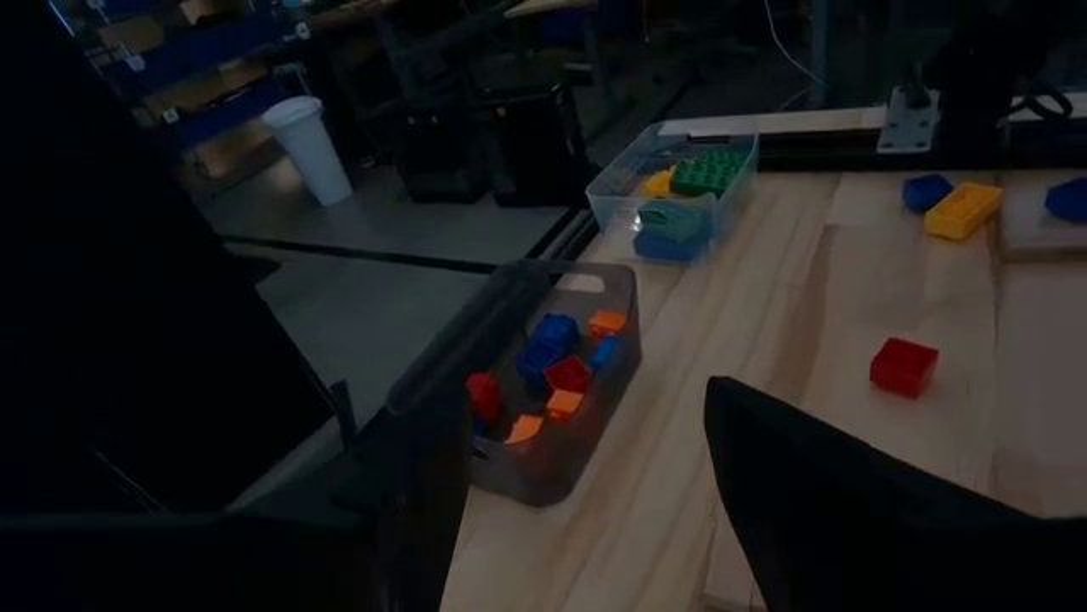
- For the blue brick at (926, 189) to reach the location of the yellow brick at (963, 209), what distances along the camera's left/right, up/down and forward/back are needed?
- right: 0.9 cm; down: 2.6 cm; back: 3.7 cm
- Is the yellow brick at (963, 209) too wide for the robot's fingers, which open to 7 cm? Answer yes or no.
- no
